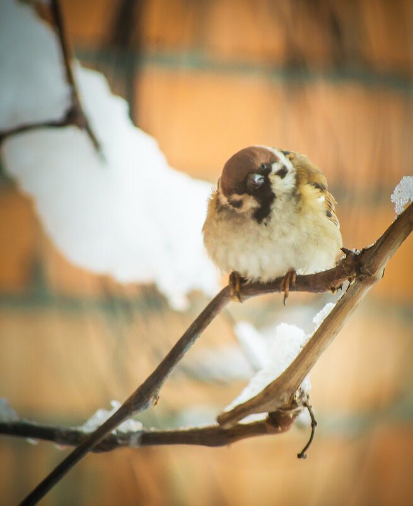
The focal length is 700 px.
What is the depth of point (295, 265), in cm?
35.2
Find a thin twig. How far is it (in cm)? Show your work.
Pixel: (311, 435)
Edges: (304, 458), (311, 406)
Size in the image = √((311 - 304)² + (458 - 406)²) = 52 px
True size ≈ 2.3 cm
Distance = focal length × true size / size in the image = 700 × 2.3 / 52 = 31.0 cm
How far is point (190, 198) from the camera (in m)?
0.45
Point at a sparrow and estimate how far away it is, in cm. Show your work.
Pixel: (270, 217)
Edges: (254, 146), (284, 303)
Size in the image = √((284 - 254)² + (303 - 146)²) = 160 px
True size ≈ 8.1 cm
Distance = focal length × true size / size in the image = 700 × 8.1 / 160 = 35.4 cm
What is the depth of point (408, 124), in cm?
46.9
